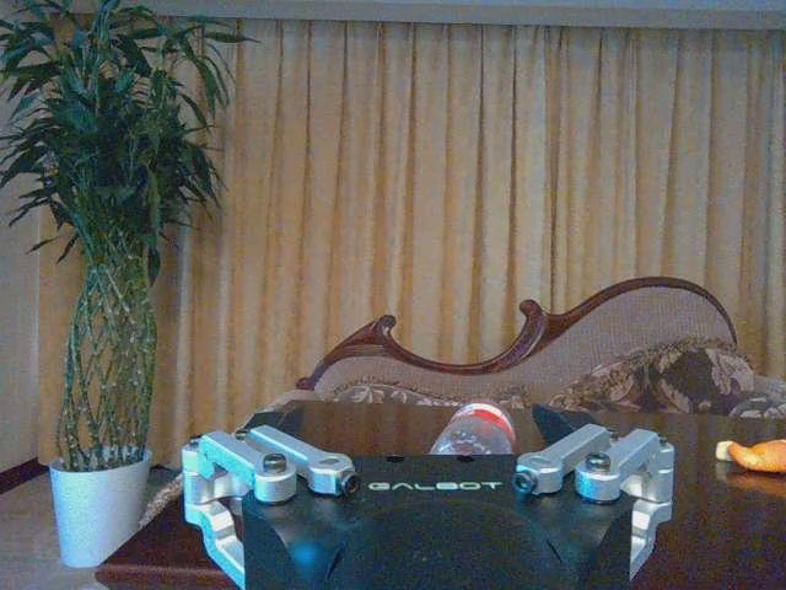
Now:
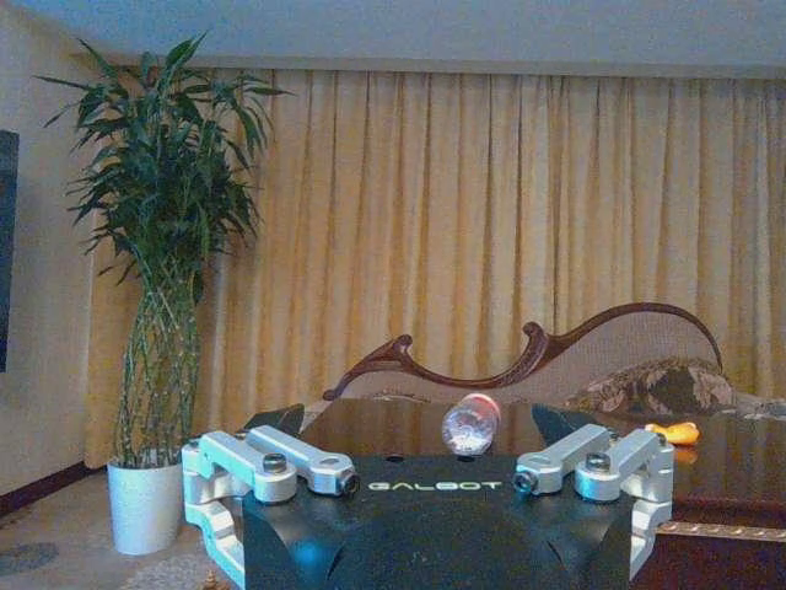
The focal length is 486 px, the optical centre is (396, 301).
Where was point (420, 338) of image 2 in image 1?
[405, 319]
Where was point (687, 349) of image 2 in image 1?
[702, 328]
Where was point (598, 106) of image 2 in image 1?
[600, 61]
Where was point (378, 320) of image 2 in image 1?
[360, 299]
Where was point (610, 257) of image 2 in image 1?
[612, 228]
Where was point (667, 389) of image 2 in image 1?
[682, 373]
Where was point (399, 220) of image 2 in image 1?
[382, 189]
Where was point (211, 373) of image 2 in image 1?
[176, 359]
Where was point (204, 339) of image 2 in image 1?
[164, 323]
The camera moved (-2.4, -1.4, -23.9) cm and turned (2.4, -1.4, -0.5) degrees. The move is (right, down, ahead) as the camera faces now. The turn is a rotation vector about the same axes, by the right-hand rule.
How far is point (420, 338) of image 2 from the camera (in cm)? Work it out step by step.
Same point in image 1: (405, 319)
Lens distortion: small
Without the rotation = (405, 319) rotated by (-2.4, 1.4, 0.5) degrees = (417, 340)
Disparity in x = 417 − 420 = -3 px, too small to triangulate
Depth ≈ 265.2 cm
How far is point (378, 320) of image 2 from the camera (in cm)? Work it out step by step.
Same point in image 1: (360, 299)
Lens distortion: small
Without the rotation = (360, 299) rotated by (-2.4, 1.4, 0.5) degrees = (372, 319)
Disparity in x = 372 − 378 = -6 px, too small to triangulate
Depth ≈ 268.4 cm
